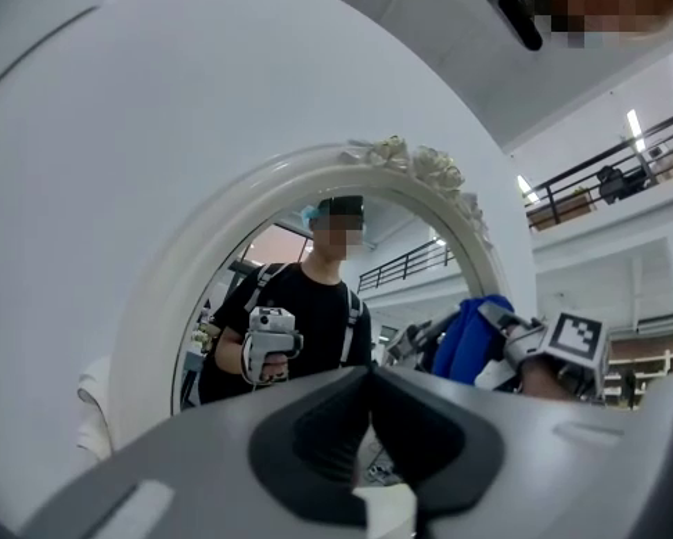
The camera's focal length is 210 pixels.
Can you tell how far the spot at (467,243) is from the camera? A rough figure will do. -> 32 cm
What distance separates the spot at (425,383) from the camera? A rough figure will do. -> 8 cm
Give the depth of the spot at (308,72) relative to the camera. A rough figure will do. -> 29 cm
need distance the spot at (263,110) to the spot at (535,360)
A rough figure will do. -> 45 cm
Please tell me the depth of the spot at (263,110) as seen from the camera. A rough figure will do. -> 24 cm
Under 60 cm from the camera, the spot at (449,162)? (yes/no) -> yes
